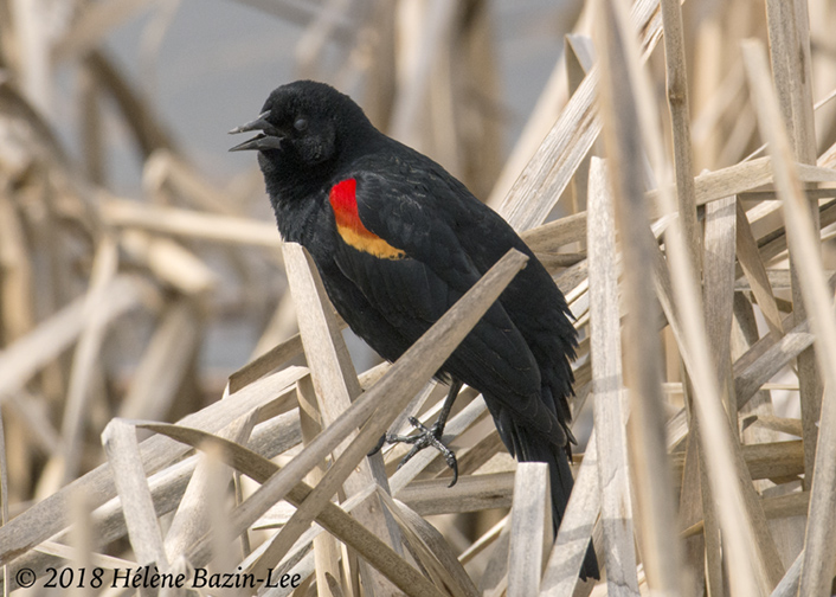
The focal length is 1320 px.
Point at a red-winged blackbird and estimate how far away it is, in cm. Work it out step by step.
Position in the image: (420, 265)
Edges: (271, 95), (595, 575)
Span in pixels = √((595 − 271)² + (575 − 95)²) = 579 px
Actual span ≈ 20.5 cm
Distance from the camera = focal length × actual span ÷ span in pixels = 1320 × 20.5 ÷ 579 = 46.7 cm
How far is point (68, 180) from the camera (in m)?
0.67
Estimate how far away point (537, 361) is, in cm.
45.9
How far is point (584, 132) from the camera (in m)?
0.45
